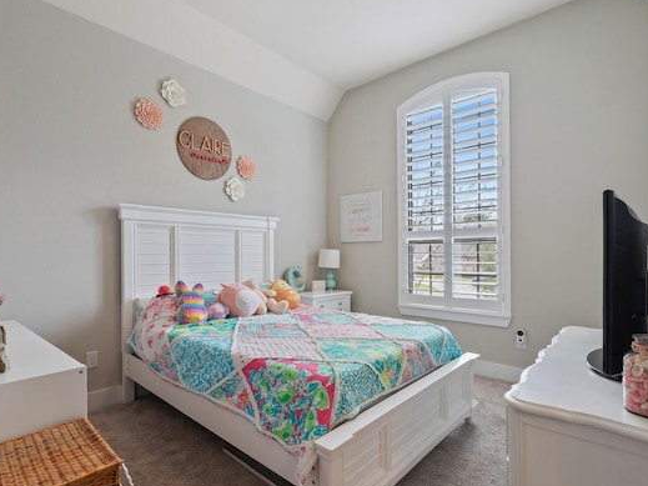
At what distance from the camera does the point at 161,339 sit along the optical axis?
2.14 metres

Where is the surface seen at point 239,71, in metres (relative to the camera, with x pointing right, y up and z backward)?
(-0.81, 1.62, -3.33)

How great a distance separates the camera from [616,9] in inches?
105

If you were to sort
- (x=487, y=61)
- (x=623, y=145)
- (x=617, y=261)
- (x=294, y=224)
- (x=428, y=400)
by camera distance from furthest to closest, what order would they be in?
1. (x=294, y=224)
2. (x=487, y=61)
3. (x=623, y=145)
4. (x=428, y=400)
5. (x=617, y=261)

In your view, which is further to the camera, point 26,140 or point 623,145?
point 623,145

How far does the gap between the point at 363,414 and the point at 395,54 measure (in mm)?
3284

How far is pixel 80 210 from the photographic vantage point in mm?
2367

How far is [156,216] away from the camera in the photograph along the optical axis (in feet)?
8.76

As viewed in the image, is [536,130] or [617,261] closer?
[617,261]

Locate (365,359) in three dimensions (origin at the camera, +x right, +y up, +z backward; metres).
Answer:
(0.19, -0.54, -1.64)

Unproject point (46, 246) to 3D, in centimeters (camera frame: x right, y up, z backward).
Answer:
(-183, -3, -220)

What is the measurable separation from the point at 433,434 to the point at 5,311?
8.54 feet

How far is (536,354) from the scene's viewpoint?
295 cm

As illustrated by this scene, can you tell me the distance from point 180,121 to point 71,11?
0.96 metres

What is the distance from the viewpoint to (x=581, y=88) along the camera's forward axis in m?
2.81

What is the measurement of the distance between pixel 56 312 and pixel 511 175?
11.9ft

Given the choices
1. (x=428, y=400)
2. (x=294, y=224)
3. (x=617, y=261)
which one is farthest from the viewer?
(x=294, y=224)

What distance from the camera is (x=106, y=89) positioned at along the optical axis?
250cm

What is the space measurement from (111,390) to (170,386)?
2.53ft

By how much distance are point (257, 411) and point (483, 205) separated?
2629 mm

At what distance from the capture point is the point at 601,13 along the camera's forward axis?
2.74 m

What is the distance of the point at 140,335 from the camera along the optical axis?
2366 millimetres

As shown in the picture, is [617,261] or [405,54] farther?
[405,54]
